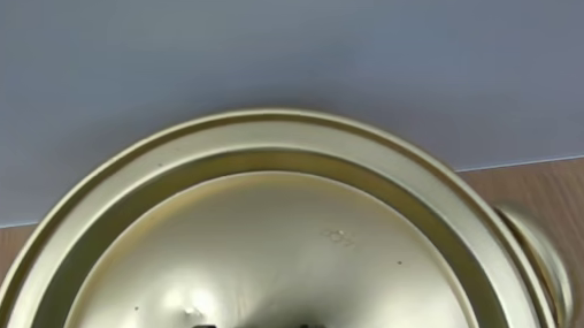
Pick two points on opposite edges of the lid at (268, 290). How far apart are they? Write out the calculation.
Actual size ~ 17.0 cm
Endpoints: (16, 262), (552, 323)
Size in pixels = sqrt((552 - 16)**2 + (323 - 262)**2) = 539 px
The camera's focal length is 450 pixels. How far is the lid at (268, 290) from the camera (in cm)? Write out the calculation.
Depth = focal length * actual size / size in pixels = 450 * 17.0 / 539 = 14.2 cm
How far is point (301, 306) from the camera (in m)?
0.146
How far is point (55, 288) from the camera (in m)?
0.145
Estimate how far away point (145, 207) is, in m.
0.153
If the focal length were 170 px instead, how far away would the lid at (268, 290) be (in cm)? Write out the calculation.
Depth = focal length * actual size / size in pixels = 170 * 17.0 / 539 = 5.4 cm
